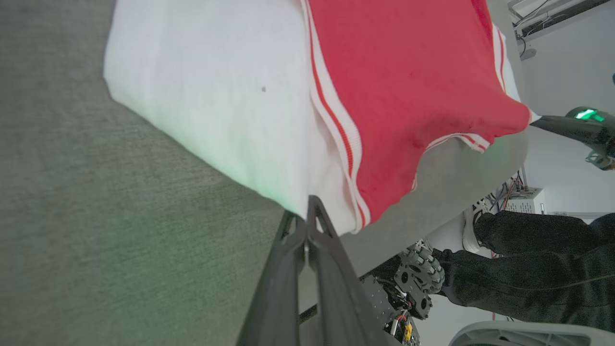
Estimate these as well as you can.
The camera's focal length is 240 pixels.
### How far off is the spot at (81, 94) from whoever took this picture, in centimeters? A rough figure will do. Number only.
11

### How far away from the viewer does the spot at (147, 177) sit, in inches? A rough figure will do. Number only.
5

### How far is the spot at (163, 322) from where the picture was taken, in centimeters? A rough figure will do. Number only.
12

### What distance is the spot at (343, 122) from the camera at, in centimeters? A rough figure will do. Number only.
16

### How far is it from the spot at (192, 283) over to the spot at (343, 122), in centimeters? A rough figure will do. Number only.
13

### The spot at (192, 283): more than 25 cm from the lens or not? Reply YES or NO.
NO

